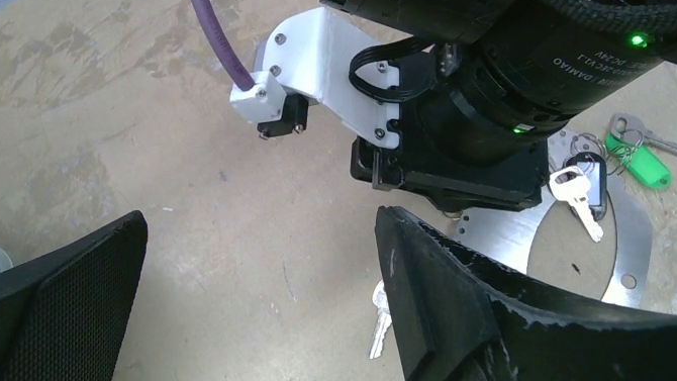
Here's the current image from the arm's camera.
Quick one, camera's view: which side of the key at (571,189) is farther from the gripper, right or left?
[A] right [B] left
[A]
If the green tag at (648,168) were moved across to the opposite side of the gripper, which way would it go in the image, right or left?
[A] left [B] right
[A]
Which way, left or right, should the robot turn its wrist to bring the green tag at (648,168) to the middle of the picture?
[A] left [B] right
[B]
